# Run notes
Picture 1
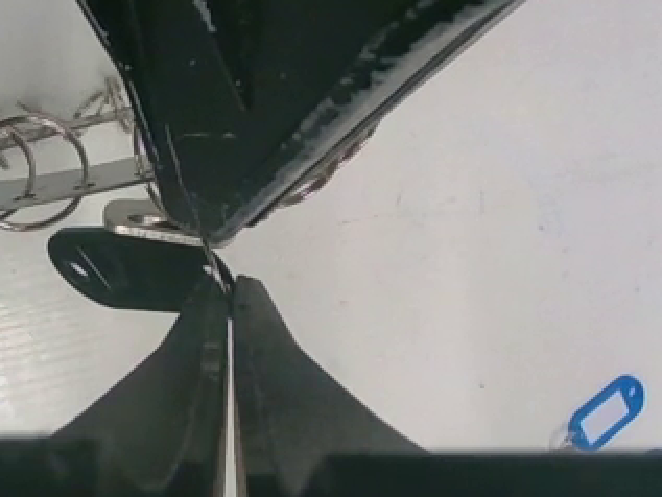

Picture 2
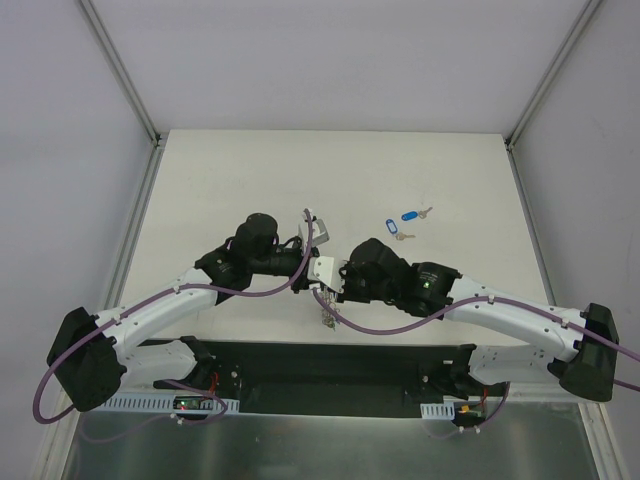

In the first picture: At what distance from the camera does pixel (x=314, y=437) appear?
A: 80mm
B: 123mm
A

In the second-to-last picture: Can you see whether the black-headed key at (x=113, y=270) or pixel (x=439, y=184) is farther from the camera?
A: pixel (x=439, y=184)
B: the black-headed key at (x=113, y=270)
A

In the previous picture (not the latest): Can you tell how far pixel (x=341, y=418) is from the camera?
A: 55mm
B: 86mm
B

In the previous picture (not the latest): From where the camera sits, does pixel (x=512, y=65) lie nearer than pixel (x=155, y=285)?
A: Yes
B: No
B

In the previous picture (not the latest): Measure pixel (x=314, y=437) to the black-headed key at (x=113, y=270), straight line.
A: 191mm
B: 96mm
B

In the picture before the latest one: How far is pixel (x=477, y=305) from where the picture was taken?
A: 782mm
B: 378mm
B

